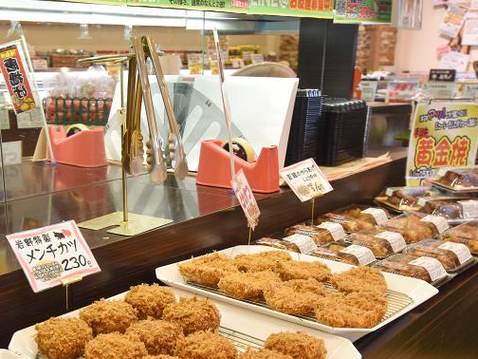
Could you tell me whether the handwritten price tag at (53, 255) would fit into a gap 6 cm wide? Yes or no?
No

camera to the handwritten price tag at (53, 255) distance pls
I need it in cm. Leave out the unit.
90.9

